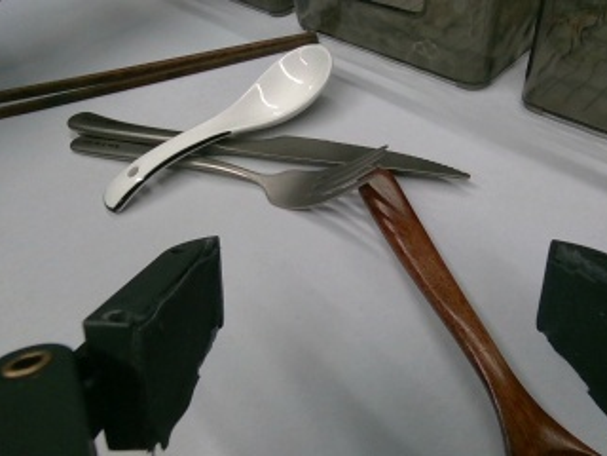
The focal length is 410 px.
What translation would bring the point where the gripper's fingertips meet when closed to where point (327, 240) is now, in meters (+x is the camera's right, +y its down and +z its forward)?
(-0.009, -0.002, 0.054)

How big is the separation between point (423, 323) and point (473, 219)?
0.05 meters

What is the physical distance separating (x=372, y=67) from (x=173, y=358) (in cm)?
21.4

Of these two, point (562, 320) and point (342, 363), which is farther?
point (342, 363)

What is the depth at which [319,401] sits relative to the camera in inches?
4.97

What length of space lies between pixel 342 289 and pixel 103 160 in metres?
0.16

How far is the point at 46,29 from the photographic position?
0.38 metres

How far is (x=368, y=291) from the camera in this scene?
14.6 centimetres

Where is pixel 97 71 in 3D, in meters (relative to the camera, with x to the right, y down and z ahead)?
(-0.148, -0.113, 0.310)

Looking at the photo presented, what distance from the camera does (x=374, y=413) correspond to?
0.12 metres

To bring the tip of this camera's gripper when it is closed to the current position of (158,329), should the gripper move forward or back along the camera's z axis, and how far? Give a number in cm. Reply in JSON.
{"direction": "back", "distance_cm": 4.5}

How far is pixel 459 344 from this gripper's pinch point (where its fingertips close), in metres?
0.04

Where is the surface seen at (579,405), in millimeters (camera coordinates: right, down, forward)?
(77, 50, 109)

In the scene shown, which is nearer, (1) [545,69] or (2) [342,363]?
(2) [342,363]

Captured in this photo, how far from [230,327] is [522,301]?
0.332 ft

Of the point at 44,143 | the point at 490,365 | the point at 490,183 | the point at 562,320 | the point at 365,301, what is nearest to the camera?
the point at 562,320

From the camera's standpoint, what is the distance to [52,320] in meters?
0.17

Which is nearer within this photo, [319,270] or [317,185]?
[319,270]

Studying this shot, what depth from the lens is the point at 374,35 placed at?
23.6 centimetres

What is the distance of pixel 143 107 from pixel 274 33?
10.5 centimetres

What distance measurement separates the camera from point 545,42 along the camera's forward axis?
167 mm

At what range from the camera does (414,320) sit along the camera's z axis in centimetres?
13.6

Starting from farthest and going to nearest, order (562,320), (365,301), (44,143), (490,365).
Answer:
(44,143) > (365,301) > (490,365) > (562,320)

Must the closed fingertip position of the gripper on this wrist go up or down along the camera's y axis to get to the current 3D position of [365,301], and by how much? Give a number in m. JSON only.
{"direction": "down", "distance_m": 0.019}

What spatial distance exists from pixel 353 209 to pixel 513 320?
0.245ft

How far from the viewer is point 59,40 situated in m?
0.36

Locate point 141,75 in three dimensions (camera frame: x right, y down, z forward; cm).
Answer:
(-10.8, -10.2, 28.5)
